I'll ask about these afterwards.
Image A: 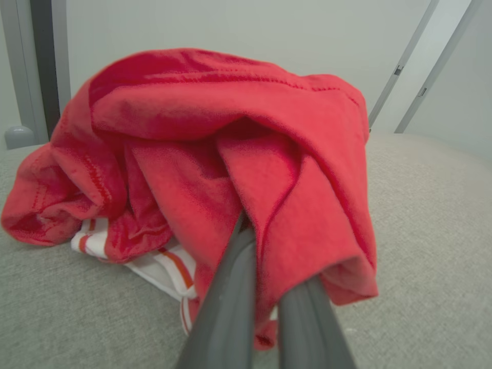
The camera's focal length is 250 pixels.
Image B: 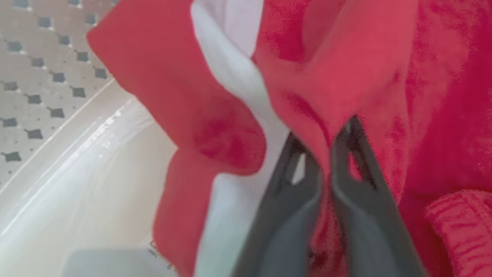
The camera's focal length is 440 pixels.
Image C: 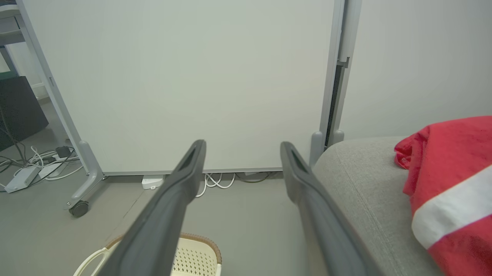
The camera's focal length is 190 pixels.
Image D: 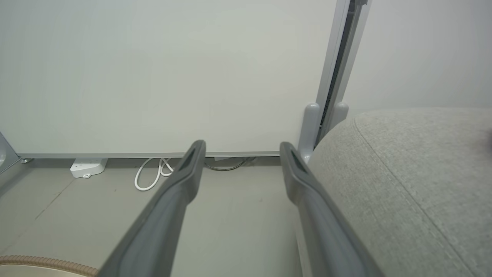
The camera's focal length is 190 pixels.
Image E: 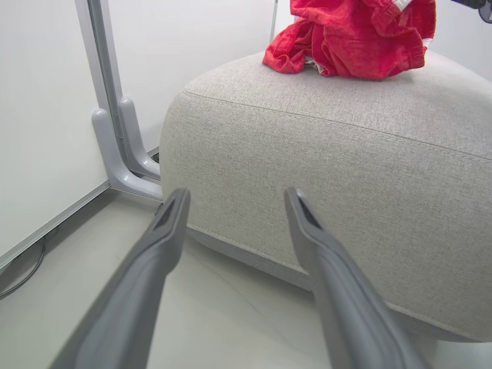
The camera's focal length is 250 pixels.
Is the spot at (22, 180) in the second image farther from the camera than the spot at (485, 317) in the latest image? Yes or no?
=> No
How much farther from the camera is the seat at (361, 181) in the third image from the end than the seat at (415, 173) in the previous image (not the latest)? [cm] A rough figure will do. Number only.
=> 17
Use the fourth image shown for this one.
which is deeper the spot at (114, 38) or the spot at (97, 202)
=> spot at (97, 202)
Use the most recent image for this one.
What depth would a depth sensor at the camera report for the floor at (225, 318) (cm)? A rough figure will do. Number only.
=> 42
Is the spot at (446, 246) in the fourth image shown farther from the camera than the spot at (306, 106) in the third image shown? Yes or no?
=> No
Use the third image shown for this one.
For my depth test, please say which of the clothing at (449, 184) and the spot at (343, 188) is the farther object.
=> spot at (343, 188)
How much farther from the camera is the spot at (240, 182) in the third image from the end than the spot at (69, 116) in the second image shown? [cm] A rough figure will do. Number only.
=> 62
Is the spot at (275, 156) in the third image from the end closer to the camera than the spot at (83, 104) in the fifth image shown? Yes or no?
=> No
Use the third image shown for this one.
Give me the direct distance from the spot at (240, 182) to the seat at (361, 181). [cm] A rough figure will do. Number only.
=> 58
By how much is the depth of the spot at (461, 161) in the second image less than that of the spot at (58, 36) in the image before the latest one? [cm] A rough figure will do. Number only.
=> 27
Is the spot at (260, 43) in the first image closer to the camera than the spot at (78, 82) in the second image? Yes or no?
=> No
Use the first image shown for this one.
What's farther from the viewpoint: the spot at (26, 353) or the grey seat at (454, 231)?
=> grey seat at (454, 231)
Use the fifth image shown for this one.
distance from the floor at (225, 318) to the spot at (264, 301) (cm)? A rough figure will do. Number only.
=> 8
